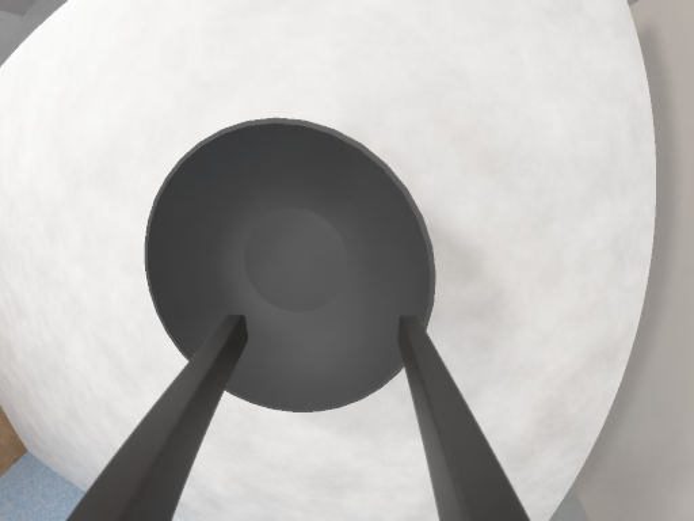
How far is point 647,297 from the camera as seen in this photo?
34.8 centimetres

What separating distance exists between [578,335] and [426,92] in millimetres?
231

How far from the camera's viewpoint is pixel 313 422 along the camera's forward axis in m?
0.263

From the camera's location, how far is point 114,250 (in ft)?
0.798

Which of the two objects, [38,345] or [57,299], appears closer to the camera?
[57,299]

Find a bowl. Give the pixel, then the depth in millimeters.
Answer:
[290, 261], 221 millimeters

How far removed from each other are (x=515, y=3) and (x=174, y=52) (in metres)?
0.272

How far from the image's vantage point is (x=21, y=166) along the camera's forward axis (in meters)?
0.237

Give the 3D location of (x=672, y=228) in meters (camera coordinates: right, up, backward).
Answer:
(0.482, 0.047, -0.283)

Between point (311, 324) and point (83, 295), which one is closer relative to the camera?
point (311, 324)

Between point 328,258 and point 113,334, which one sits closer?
point 328,258

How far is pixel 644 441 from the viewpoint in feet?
0.961

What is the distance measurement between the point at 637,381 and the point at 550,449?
0.297m

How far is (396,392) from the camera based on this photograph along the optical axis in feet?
0.803

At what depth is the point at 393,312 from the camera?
194mm

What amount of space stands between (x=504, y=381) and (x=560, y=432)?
117 millimetres

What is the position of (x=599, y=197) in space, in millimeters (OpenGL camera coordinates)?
(196, 49, -185)

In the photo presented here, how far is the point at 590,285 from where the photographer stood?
8.00 inches
